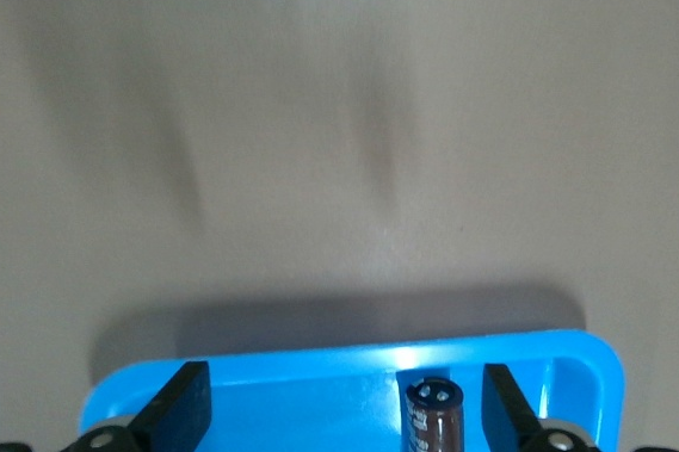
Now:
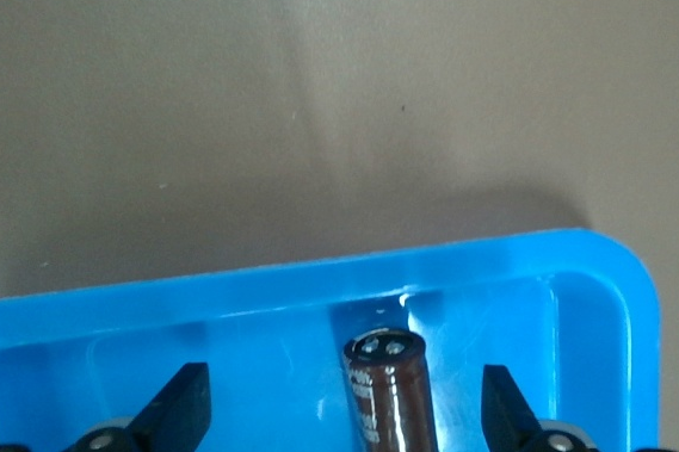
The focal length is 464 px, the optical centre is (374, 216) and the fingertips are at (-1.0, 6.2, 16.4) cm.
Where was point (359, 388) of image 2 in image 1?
[418, 422]
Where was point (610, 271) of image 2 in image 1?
[592, 358]
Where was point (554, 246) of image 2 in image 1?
[557, 341]
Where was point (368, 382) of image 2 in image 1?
[425, 420]
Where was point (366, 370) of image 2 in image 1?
[423, 411]
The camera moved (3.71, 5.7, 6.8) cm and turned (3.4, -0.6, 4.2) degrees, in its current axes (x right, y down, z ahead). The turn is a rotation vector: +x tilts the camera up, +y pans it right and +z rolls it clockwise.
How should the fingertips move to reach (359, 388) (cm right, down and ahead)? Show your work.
Match in image 1: (418, 422)
Lens distortion: small
Without the rotation = (418, 422) rotated by (-3.4, 0.6, -4.2) degrees = (441, 452)
Parallax in x = 441 − 359 = 82 px
Pixels from centre = 441 − 374 = 67 px
Depth = (focal length × move right − pixels from centre × move ahead) / parallax = (464 × 3.71 − 67 × 6.8) / 82 = (1721.44 − 455.6) / 82 = 1265.84 / 82 = 15.4 cm
Right of the camera = (x − centre x) × depth / focal length = (359 − 374) × 15.4 / 464 = -0.5 cm
Down from the camera = (y − centre y) × depth / focal length = (388 − 216) × 15.4 / 464 = 5.7 cm
Offset = (right, down, depth) − fingertips = (-0.5, 5.7, 15.4) − (-1.0, 6.2, 16.4) = (0.5, -0.5, -1.0) cm
Between the fingers? yes
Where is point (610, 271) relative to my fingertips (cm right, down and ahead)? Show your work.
Match in image 1: (592, 358)
Lens distortion: small
Without the rotation = (592, 358) rotated by (-3.4, 0.6, -4.2) degrees = (613, 372)
Parallax in y = 372 − 271 = 101 px
Pixels from centre = 372 − 216 = 156 px
Depth = (focal length × move down − pixels from centre × move ahead) / parallax = (464 × 5.7 − 156 × 6.8) / 101 = (2644.8 − 1060.8) / 101 = 1584 / 101 = 15.7 cm
Right of the camera = (x − centre x) × depth / focal length = (610 − 374) × 15.7 / 464 = 8.0 cm
Down from the camera = (y − centre y) × depth / focal length = (271 − 216) × 15.7 / 464 = 1.9 cm
Offset = (right, down, depth) − fingertips = (8.0, 1.9, 15.7) − (-1.0, 6.2, 16.4) = (9.0, -4.3, -0.7) cm
Between the fingers? no
